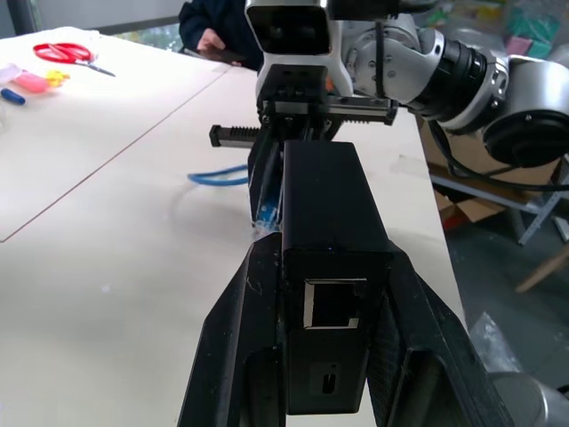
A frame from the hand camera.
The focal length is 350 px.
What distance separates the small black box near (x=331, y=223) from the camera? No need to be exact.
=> Roughly 7 centimeters from the viewpoint.
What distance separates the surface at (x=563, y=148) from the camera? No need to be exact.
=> Roughly 26 centimeters from the viewpoint.
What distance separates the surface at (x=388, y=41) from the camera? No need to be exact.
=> Roughly 24 centimeters from the viewpoint.
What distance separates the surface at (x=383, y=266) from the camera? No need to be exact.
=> Roughly 7 centimeters from the viewpoint.
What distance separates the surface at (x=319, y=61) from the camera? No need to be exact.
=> Roughly 20 centimeters from the viewpoint.
